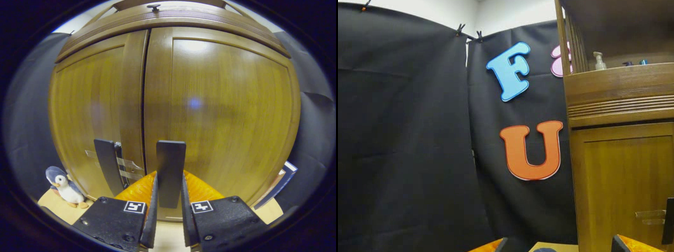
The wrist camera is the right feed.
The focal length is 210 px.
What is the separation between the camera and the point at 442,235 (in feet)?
2.48

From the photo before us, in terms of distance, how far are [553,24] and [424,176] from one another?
103.8 cm

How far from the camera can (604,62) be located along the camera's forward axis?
0.73m

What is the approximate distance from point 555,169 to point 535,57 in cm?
63.4

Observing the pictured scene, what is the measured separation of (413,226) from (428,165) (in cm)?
29.9

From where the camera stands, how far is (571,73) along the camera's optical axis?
498 millimetres

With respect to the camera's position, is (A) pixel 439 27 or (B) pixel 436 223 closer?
(B) pixel 436 223

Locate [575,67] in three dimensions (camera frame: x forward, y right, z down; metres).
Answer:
(0.568, 0.198, -0.208)

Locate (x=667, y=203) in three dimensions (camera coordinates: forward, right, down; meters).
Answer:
(0.306, 0.340, 0.186)

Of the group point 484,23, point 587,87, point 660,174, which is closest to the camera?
point 660,174

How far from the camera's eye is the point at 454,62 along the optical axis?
3.382 feet

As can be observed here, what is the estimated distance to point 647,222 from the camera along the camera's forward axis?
0.34 metres

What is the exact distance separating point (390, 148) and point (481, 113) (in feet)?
1.65

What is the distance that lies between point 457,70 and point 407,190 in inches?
27.34

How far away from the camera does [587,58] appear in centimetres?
76.8

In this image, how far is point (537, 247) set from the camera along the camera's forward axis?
2.555 feet

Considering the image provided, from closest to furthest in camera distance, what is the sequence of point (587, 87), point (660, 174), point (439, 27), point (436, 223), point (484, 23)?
point (660, 174)
point (587, 87)
point (436, 223)
point (439, 27)
point (484, 23)

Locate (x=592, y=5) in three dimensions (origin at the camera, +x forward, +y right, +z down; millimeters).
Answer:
(573, 265, -515)

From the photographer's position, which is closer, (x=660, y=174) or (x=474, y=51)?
(x=660, y=174)

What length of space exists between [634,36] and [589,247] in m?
0.91

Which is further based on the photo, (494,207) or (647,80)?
(494,207)

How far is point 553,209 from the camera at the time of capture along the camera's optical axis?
87.3 centimetres

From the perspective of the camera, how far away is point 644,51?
64.4 centimetres
